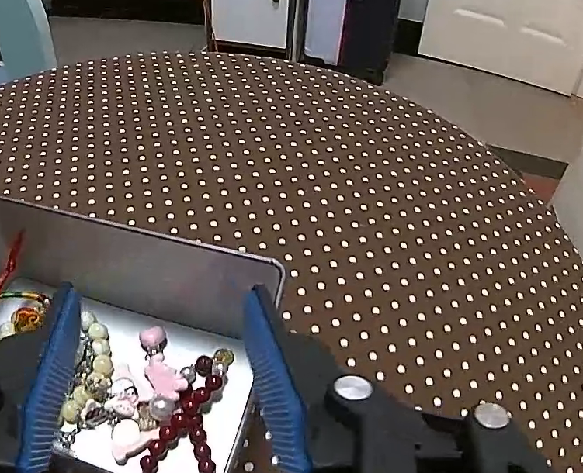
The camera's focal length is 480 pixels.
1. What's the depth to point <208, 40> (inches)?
Close to 60.3 in.
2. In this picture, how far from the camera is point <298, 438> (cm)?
7.3 cm.
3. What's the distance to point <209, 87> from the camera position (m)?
Estimated at 0.380 m.
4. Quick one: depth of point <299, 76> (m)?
0.405 m or so.
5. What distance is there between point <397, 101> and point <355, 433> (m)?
Estimated: 0.358 m.
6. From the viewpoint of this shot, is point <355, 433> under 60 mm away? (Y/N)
N
